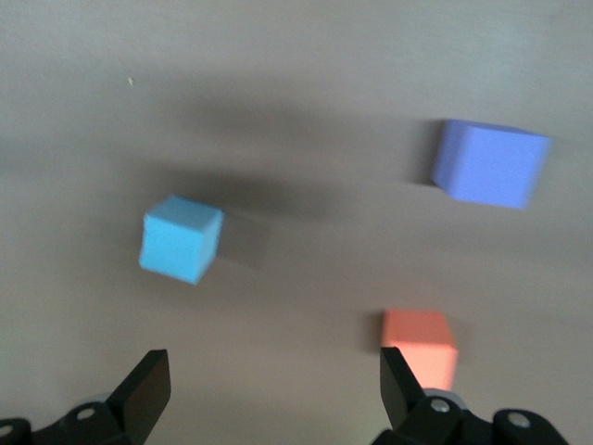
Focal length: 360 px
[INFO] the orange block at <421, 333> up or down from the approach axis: down
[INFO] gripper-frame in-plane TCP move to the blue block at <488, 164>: right by 164mm / up by 93mm
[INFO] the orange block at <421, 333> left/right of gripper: right
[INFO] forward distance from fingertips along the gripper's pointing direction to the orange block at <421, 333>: 215mm
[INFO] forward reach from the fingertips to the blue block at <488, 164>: 131mm
